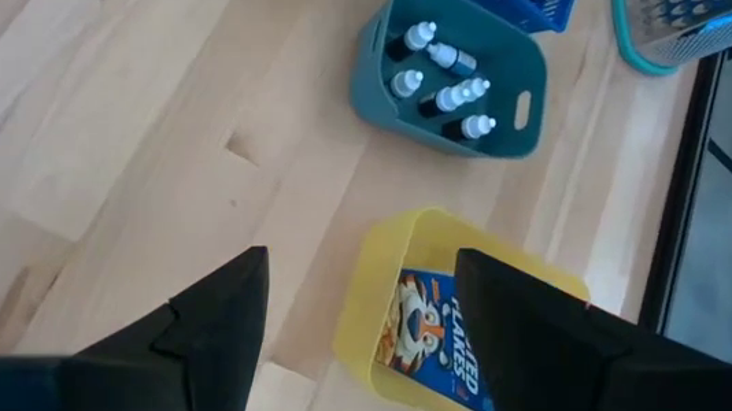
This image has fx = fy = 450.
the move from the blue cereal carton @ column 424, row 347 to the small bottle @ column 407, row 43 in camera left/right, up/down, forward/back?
0.1 centimetres left, 21.7 centimetres up, 5.1 centimetres forward
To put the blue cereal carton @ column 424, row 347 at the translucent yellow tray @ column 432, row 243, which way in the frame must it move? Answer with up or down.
up
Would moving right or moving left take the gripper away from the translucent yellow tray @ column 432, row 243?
left
